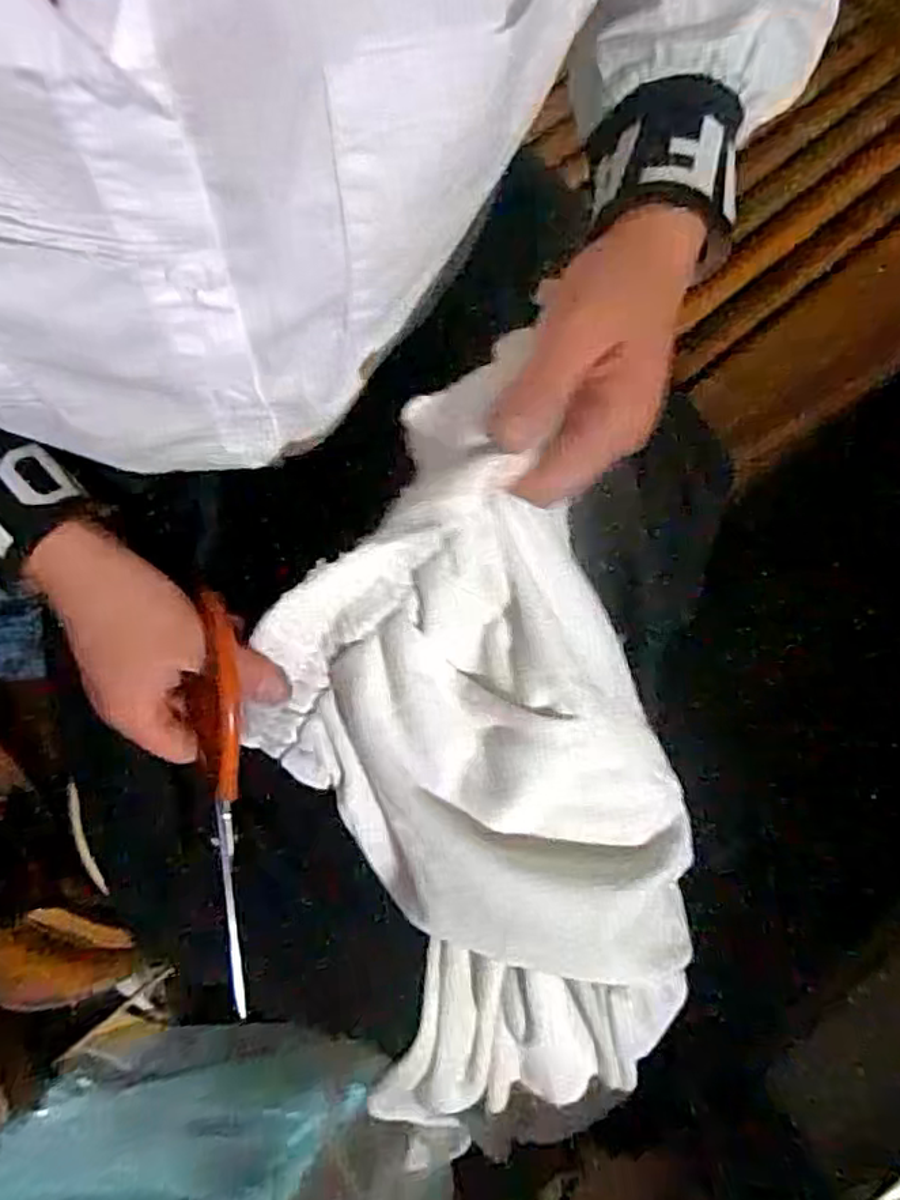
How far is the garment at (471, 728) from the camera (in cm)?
37.1
